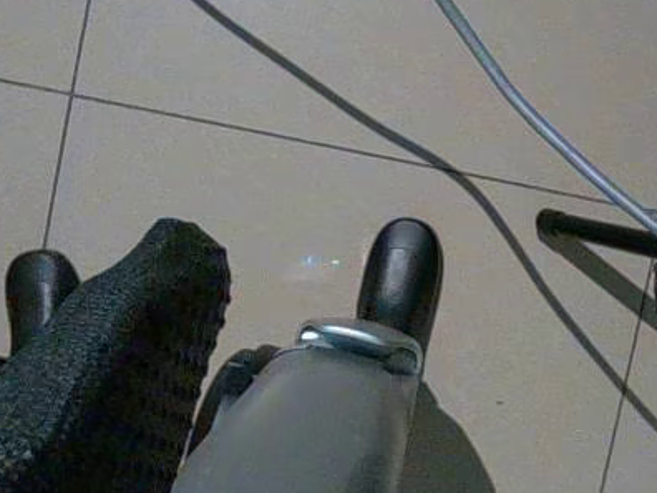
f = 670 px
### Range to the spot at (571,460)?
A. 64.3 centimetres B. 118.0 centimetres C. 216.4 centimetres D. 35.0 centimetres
A

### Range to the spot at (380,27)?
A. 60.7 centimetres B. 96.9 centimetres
A

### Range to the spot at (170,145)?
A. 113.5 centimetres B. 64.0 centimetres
B

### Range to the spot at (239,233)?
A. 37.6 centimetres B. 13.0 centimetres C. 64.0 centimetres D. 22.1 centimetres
C

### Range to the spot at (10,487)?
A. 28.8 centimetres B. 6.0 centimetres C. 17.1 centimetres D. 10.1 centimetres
B

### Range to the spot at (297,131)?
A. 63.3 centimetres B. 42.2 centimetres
A

